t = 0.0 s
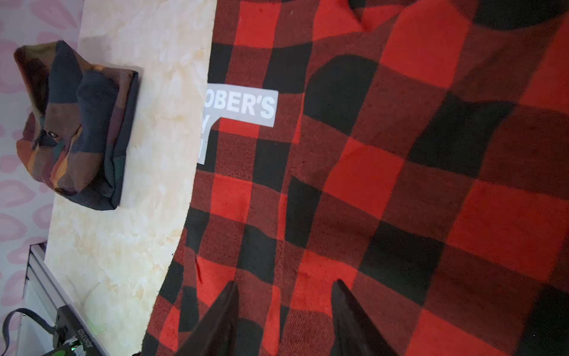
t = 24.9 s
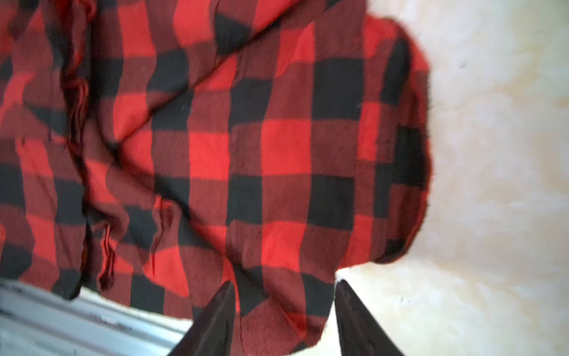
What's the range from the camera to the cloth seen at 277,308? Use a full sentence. Seen from the camera, the cloth seen at 277,308 lies at a depth of 165 mm.
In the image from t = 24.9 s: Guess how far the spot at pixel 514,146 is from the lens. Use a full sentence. Judging by eye, the spot at pixel 514,146 is 146 mm from the camera.
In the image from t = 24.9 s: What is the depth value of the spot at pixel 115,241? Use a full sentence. In camera coordinates, the spot at pixel 115,241 has a depth of 183 mm.
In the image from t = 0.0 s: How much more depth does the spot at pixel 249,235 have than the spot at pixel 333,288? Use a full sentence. The depth of the spot at pixel 249,235 minus the depth of the spot at pixel 333,288 comes out to 85 mm.
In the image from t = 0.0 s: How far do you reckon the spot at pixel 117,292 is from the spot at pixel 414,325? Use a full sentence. The estimated distance from the spot at pixel 414,325 to the spot at pixel 117,292 is 366 mm.
